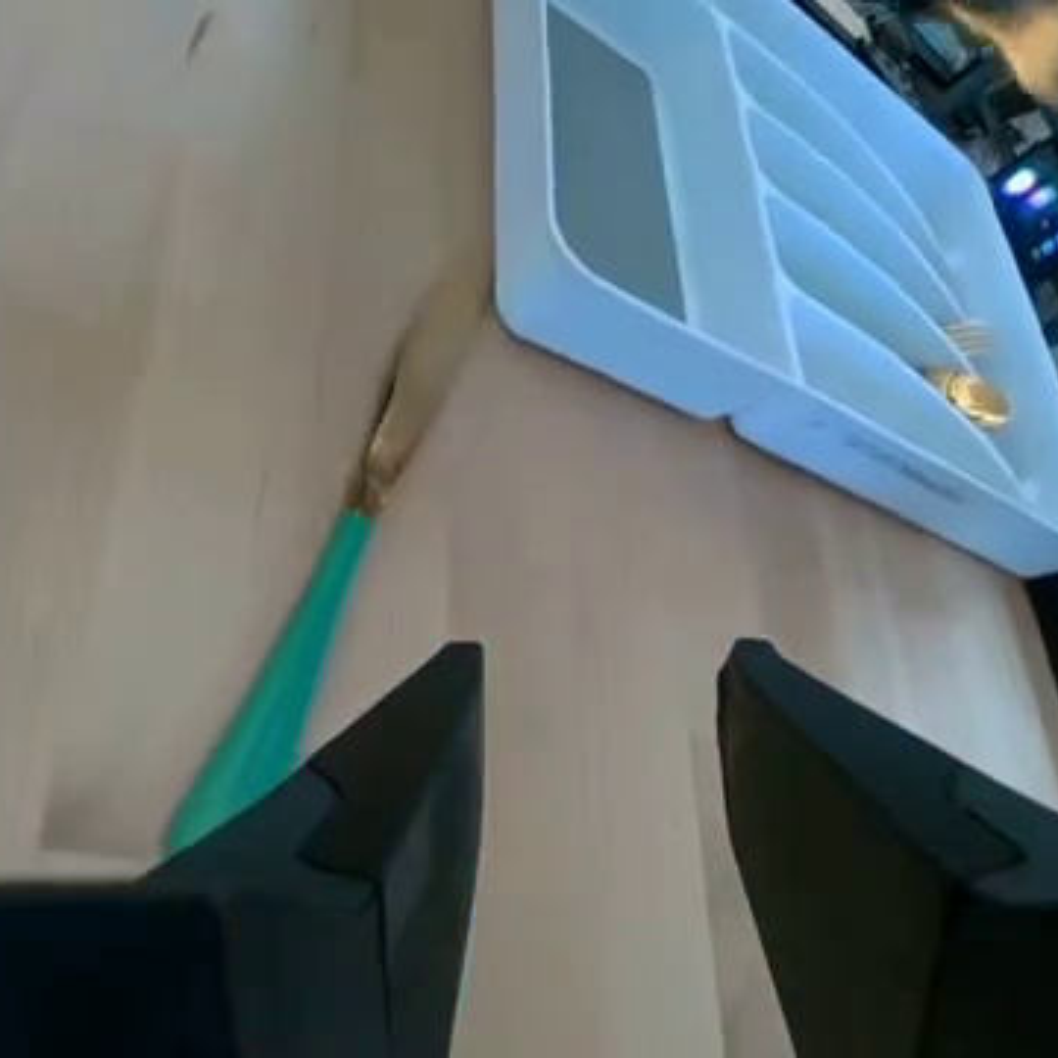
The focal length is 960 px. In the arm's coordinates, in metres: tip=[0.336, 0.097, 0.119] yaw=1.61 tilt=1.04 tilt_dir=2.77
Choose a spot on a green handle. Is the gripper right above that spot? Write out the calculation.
Green handle: at (251, 762)
Spot straight below the gripper: (206, 887)
Offset right in the image ~ 0.005 m
Offset up in the image ~ 0.028 m
Image right, in the arm's axes = (cos(yaw), sin(yaw)) = (cos(1.61), sin(1.61)) = (-0.039, 0.999)
Image up, in the arm's axes = (-sin(yaw), cos(yaw)) = (-0.999, -0.039)
Move = offset right * image right + offset up * image up = 0.005 * (-0.039, 0.999) + 0.028 * (-0.999, -0.039) = (-0.028, 0.004) m
Goal = tip + move = (0.336, 0.097) + (-0.028, 0.004) = (0.308, 0.101) m
Length of the move = sqrt((-0.028)**2 + 0.004**2) = 0.028 m
Lined up (within 0.02 m)? 0.028 >= 0.02, so no
